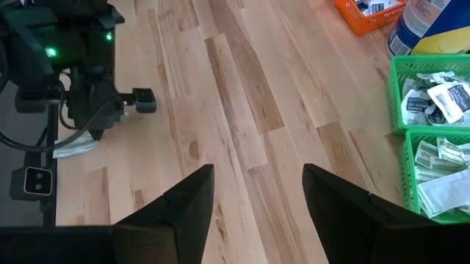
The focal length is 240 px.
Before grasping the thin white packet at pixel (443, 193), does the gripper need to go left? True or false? False
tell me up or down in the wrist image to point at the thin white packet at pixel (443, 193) Down
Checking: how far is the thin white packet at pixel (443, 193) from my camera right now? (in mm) 277 millimetres
